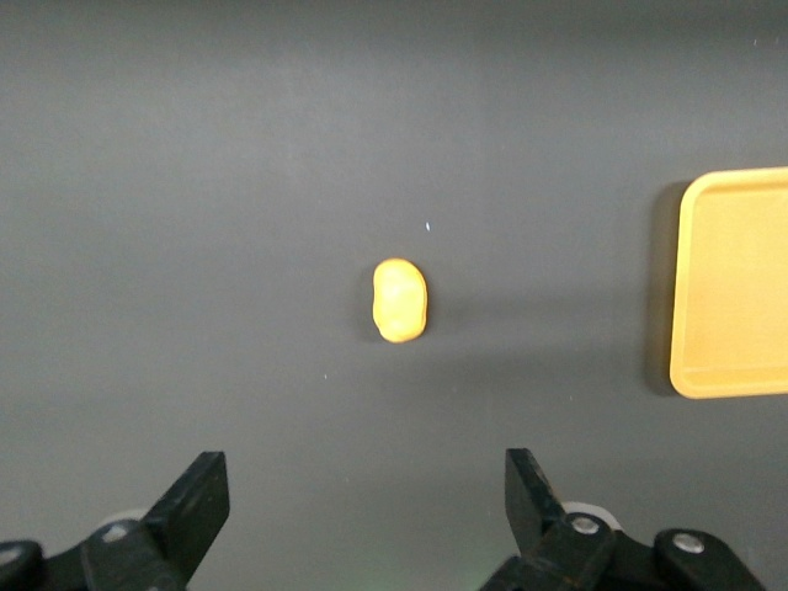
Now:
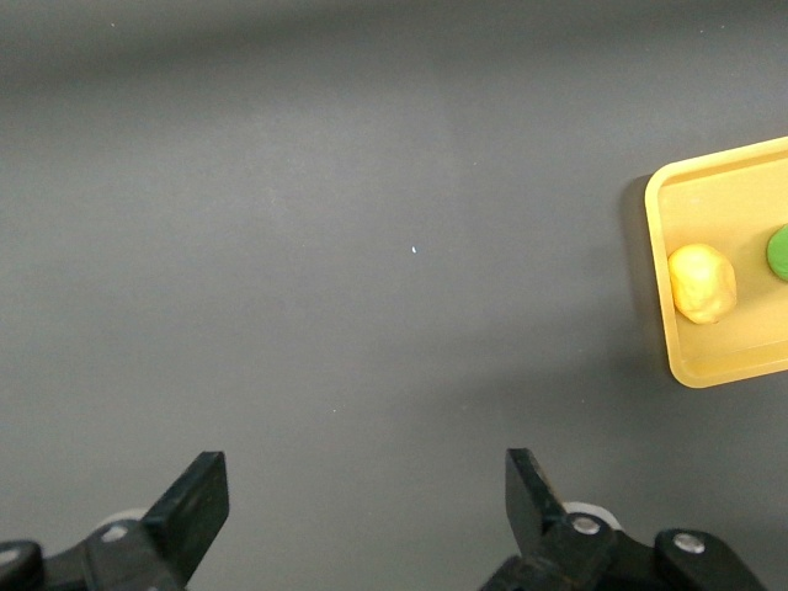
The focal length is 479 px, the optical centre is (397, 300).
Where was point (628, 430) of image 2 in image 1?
[618, 432]
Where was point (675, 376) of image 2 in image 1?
[673, 383]
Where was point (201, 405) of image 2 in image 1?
[193, 357]
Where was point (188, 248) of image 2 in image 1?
[197, 194]
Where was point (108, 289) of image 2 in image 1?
[108, 227]
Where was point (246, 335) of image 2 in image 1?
[248, 292]
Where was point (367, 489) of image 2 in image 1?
[352, 459]
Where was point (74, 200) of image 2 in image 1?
[79, 127]
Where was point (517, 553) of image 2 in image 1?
on the gripper
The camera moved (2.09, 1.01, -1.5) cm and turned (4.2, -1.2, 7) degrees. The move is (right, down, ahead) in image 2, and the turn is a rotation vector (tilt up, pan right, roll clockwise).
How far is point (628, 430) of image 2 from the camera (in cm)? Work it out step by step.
Same point in image 1: (618, 432)
Lens distortion: small
Corrected for the turn = (618, 432) rotated by (-4.2, 1.2, -7) degrees = (652, 442)
Parallax in x = 652 − 628 = 24 px
Pixels from centre = 652 − 397 = 255 px
Depth = (focal length × move right − pixels from centre × move ahead) / parallax = (479 × 2.09 − 255 × (-1.5)) / 24 = (1001.11 − (-382.5)) / 24 = 1383.61 / 24 = 57.7 cm
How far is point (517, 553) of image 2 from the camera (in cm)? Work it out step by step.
Same point in image 1: it moves with the camera, so can't triangulate
Estimated depth ≈ 58.9 cm
